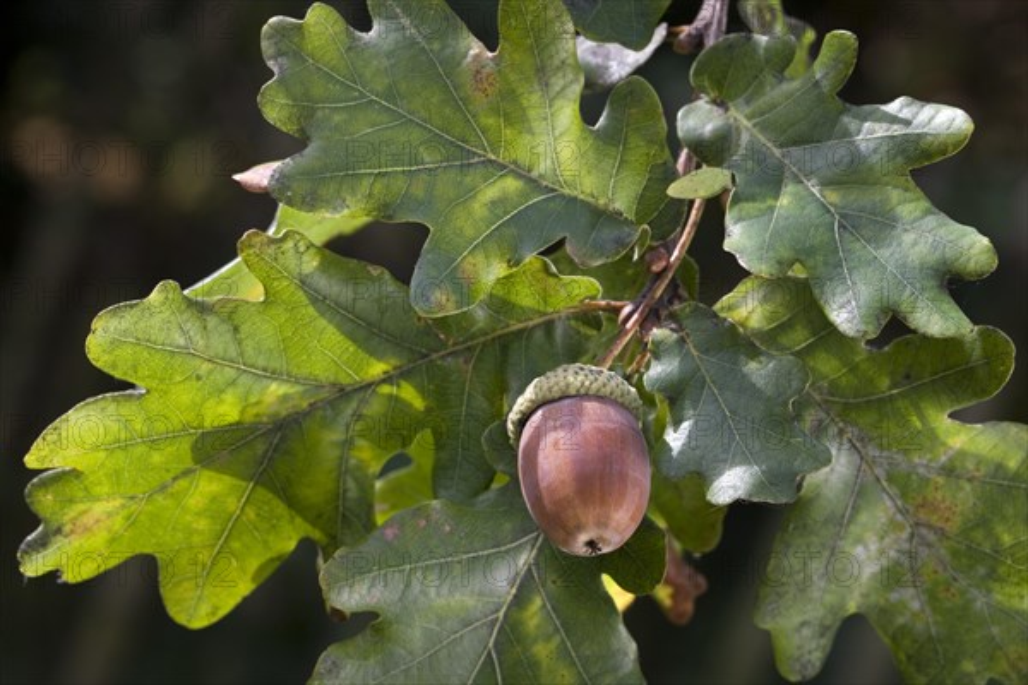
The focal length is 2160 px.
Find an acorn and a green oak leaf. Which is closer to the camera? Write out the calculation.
Acorn: at (581, 458), depth: about 31.2 cm
Green oak leaf: at (276, 416), depth: about 34.7 cm
Depths: 31.2 < 34.7
Closer to the camera: acorn
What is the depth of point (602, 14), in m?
0.362
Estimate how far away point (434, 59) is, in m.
0.337
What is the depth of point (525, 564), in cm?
34.0
